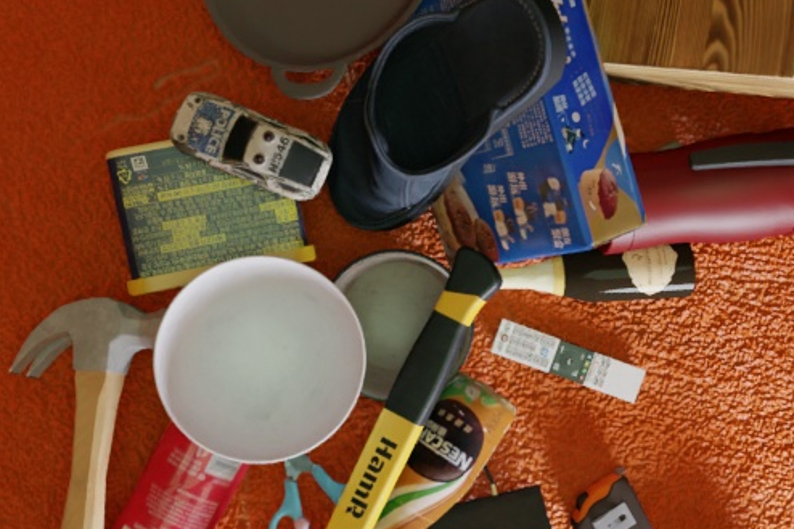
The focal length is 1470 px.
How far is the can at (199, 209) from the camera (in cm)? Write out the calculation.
Endpoints: (122, 236), (299, 205)
Real span ≈ 13.2 cm
Span in pixels = √((299 - 122)² + (236 - 205)²) = 180 px
Depth = focal length · real span / span in pixels = 1470 · 13.2 / 180 = 107.8 cm
